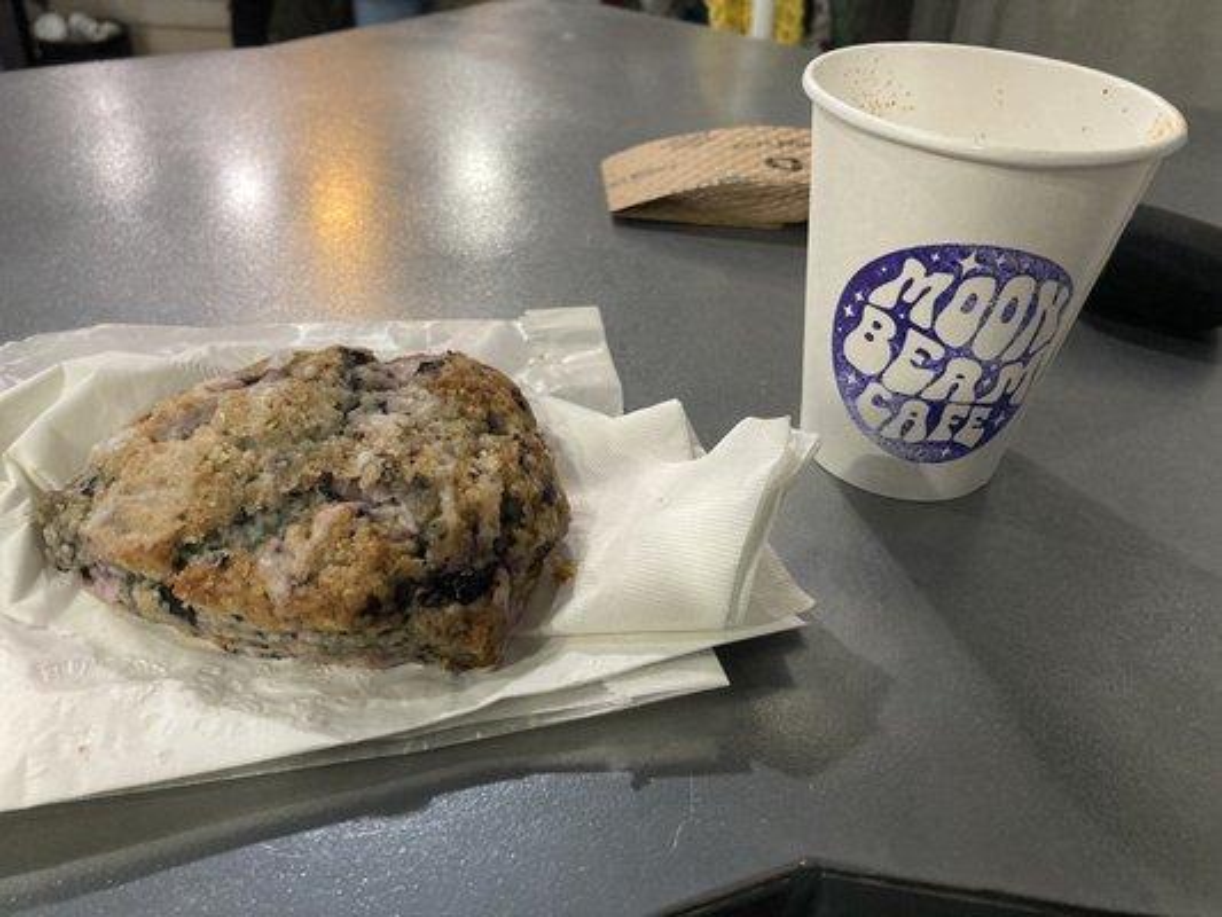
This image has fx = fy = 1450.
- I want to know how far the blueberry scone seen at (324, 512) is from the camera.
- Close to 317 millimetres.
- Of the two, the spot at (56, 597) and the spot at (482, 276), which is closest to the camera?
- The spot at (56, 597) is nearer.
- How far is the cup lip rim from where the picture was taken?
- Roughly 324 millimetres from the viewpoint.
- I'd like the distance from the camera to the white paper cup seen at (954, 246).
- I'd say 341 millimetres.
